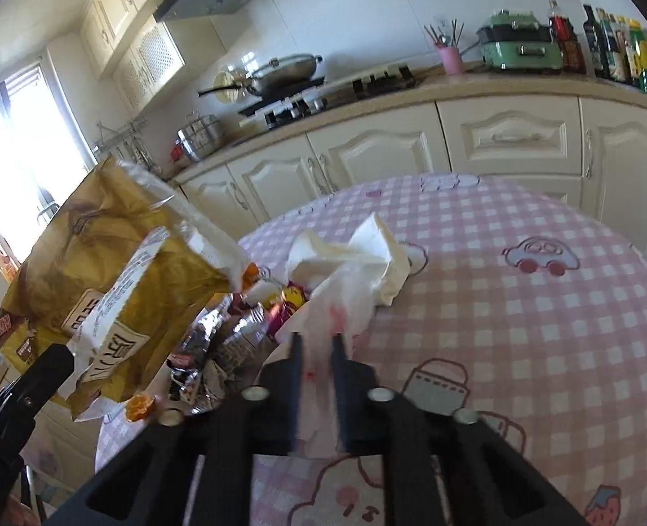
(1) What is the depth value of the spot at pixel [242, 50]? Answer in a sentence.
Solution: The estimated depth of the spot at pixel [242, 50] from the camera is 116.9cm.
(2) What's the range from the camera to the spot at pixel [545, 283]? Answer in a sentence.
Solution: The estimated depth of the spot at pixel [545, 283] from the camera is 15.8cm.
(3) The spot at pixel [373, 363] and the spot at pixel [396, 132]: which is further from the camera? Answer in a sentence.
Solution: In terms of distance to the camera, between the spot at pixel [373, 363] and the spot at pixel [396, 132] the larger belongs to the spot at pixel [396, 132].
(4) What's the straight distance from the spot at pixel [449, 234] over to the spot at pixel [109, 237]? Answer in a sentence.
Solution: Going straight from the spot at pixel [449, 234] to the spot at pixel [109, 237] covers 26.2cm.
(5) What's nearer the camera in this picture, the spot at pixel [449, 234] or the spot at pixel [109, 237]? Answer in a sentence.
Solution: In this photo, of the spot at pixel [449, 234] and the spot at pixel [109, 237], the one closer to the camera is the spot at pixel [109, 237].
